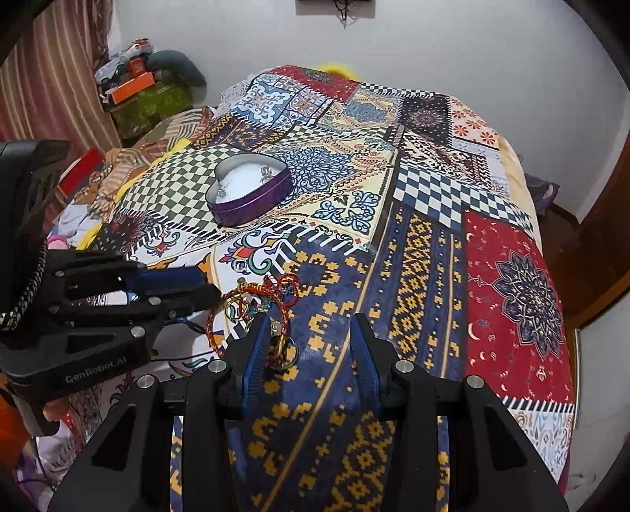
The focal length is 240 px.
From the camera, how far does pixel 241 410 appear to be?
0.208 feet

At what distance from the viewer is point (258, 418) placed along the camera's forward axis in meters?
0.102

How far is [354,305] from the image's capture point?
0.154m

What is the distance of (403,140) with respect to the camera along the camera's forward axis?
1.180 ft

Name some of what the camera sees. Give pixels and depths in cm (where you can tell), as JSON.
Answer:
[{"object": "cloth", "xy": [425, 244], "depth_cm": 20.6}, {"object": "gold ring", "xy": [284, 347]}]

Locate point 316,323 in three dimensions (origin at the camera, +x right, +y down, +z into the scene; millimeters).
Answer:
(6, 39, 147)

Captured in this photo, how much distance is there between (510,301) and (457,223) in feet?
0.335

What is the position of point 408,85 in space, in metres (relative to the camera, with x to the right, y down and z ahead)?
(0.553, -0.956, 0.988)

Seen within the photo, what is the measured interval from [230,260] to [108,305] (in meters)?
0.105

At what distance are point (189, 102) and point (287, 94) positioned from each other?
1394 millimetres

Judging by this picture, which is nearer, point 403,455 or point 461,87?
point 403,455

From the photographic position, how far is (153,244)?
0.829 feet

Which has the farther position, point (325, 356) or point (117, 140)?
point (117, 140)

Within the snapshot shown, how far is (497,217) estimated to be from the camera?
0.753 feet

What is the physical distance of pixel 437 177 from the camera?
257 mm

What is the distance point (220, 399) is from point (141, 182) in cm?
41.2

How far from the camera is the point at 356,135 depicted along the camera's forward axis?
35.9 cm

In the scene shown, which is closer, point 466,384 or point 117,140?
point 466,384
